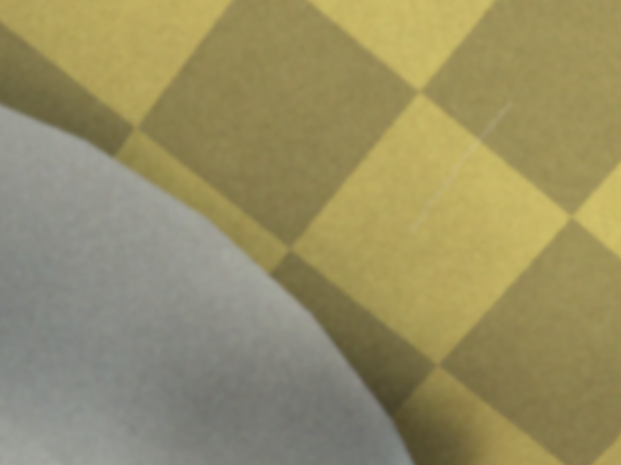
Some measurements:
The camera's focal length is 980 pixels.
Depth reading at the spot at pixel (346, 181), in inches?
4.8
Please report the distance between the lens and the spot at pixel (570, 376). Use inches.
5.1
Estimate the distance between the camera and the spot at pixel (17, 392). Use inches.
4.6
depth of the spot at pixel (69, 9)
Use inches.
4.6
Distance of the spot at pixel (428, 214) from the lens, in inches?
4.9
